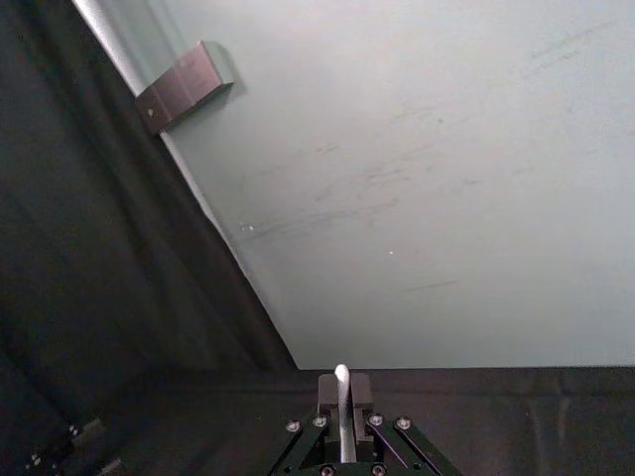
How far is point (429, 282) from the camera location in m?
0.789

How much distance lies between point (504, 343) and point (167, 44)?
0.931 meters

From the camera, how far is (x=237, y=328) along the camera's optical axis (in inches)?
40.26

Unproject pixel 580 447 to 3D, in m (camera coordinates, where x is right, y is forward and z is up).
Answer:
(0.219, 0.322, -0.174)

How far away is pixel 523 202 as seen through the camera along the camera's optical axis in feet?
2.093

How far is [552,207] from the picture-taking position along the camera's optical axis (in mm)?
622

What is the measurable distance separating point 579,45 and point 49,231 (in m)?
0.994

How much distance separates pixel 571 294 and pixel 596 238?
0.366 feet

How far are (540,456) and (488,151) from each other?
451 millimetres

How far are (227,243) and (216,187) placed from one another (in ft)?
0.486

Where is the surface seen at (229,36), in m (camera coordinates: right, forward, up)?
(-0.168, 0.747, 0.390)

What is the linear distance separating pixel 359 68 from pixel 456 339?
22.52 inches

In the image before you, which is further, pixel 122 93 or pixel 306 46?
pixel 122 93

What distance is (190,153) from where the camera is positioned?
93.7 cm

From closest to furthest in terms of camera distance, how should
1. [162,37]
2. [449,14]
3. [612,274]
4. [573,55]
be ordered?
[573,55], [449,14], [612,274], [162,37]

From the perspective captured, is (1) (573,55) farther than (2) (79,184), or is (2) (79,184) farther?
(2) (79,184)

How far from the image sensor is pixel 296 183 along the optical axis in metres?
0.832

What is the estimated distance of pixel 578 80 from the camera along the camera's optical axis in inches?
21.04

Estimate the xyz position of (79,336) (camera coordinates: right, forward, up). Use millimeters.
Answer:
(-520, 849, -216)

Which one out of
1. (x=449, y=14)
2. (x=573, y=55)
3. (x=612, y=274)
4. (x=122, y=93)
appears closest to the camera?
(x=573, y=55)

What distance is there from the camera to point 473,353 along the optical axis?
2.681 ft

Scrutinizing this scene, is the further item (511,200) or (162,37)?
(162,37)

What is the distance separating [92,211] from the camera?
86.5cm
